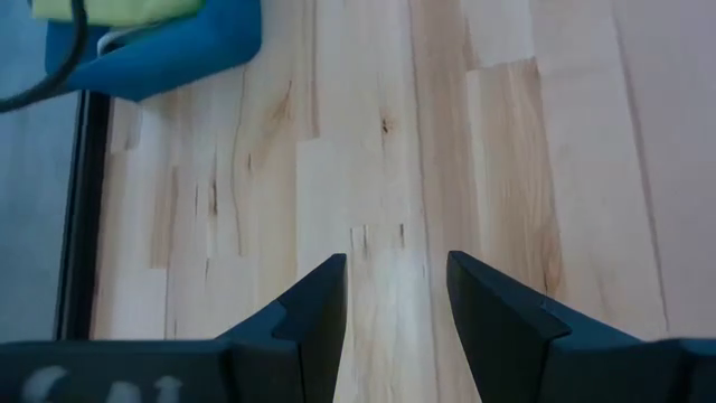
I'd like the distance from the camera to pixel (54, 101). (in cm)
38 centimetres.

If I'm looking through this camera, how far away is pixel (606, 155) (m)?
0.20 metres.

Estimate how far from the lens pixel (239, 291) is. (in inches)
11 inches.

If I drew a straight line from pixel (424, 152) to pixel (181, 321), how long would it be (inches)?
9 inches.

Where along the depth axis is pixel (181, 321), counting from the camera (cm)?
30 centimetres.

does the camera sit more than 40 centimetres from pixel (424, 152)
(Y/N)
N.

